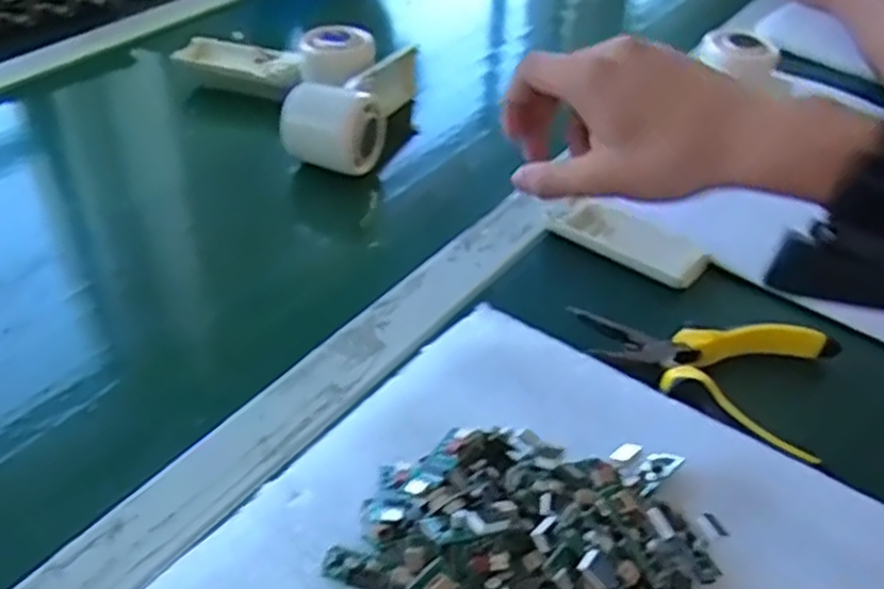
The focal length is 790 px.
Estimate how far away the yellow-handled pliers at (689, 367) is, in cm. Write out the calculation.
Edges: (588, 349), (820, 463)
Actual span parallel to the image plane ≈ 14.0 cm
Span in the image = √((820 - 588)² + (463 - 349)²) = 258 px
Depth = focal length · actual span / span in the image = 790 · 14.0 / 258 = 42.9 cm
